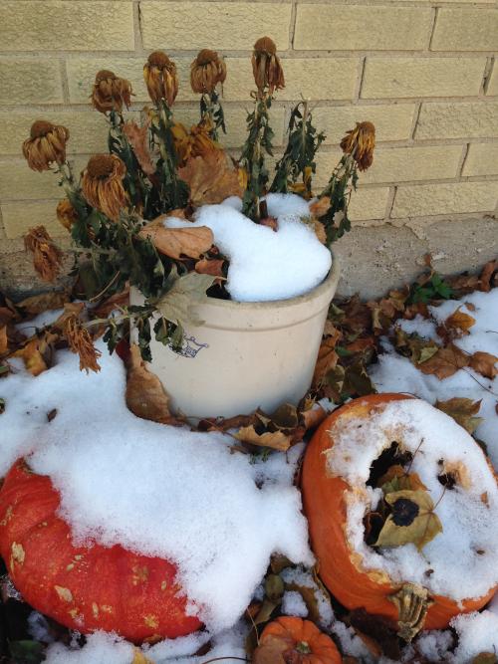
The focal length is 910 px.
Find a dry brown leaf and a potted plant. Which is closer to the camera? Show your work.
Dry brown leaf: at (145, 390), depth: about 121.0 cm
Potted plant: at (205, 237), depth: about 104.2 cm
Compare the depths: 104.2 < 121.0
Closer to the camera: potted plant
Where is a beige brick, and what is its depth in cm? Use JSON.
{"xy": [362, 27], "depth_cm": 131.6}
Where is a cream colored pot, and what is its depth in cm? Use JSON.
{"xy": [244, 354], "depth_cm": 113.1}
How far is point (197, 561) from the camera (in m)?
1.049
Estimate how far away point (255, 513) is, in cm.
110.3
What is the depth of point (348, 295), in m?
1.575
